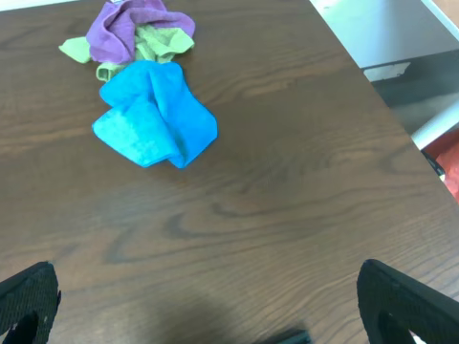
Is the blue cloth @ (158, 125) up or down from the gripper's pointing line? down
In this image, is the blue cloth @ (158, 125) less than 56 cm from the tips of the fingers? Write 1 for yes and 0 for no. 1
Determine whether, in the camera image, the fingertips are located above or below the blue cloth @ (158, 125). below
